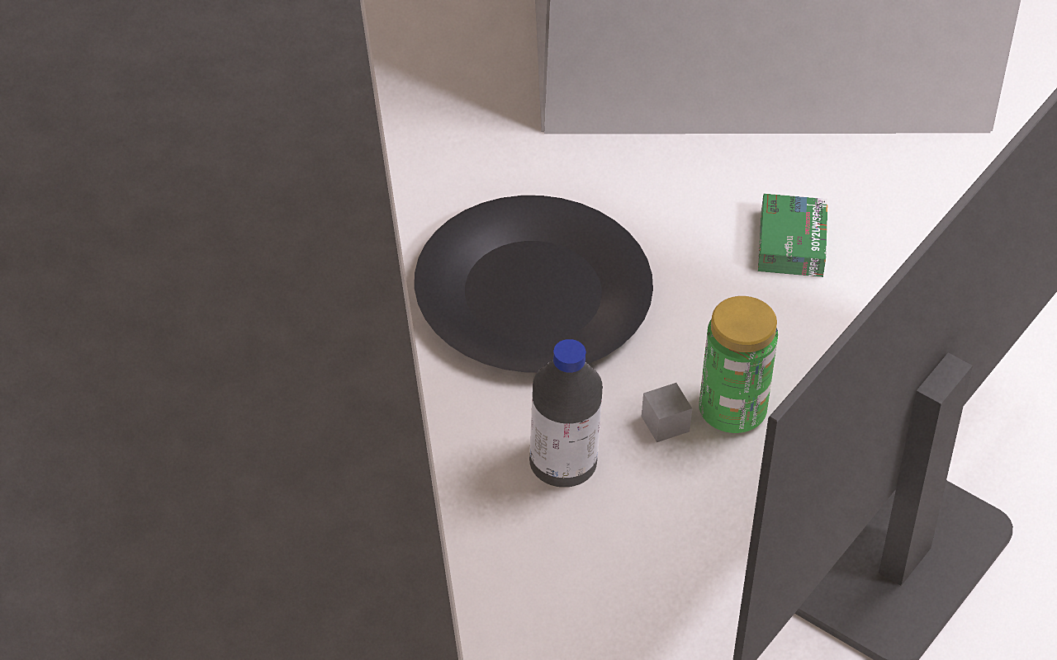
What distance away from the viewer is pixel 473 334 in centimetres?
281.1

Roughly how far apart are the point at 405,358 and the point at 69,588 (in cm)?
55.9

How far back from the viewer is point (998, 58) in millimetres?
2952

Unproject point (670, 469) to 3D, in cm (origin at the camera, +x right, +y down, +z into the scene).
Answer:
(13.9, 13.7, 271.7)

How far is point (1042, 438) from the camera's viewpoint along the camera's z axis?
9.041 ft

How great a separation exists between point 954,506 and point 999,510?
4.4 cm

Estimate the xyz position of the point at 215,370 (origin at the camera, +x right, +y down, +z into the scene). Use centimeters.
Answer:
(-41.5, 5.3, 368.5)

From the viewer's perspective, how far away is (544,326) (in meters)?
2.829

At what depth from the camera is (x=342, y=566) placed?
3.480m

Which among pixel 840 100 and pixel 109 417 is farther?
pixel 109 417

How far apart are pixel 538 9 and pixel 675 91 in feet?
0.652

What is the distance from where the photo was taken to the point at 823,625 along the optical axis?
2589 mm

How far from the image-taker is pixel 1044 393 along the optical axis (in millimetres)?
2794

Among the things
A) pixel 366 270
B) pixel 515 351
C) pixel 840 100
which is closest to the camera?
pixel 515 351

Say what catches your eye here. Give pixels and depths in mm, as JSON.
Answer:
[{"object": "cube", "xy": [666, 412], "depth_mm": 2718}, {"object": "jar", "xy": [738, 364], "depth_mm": 2663}]

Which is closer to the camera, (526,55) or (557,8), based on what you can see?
(557,8)

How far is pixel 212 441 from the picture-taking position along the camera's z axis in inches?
141.94

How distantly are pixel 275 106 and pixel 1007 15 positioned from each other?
1.409m
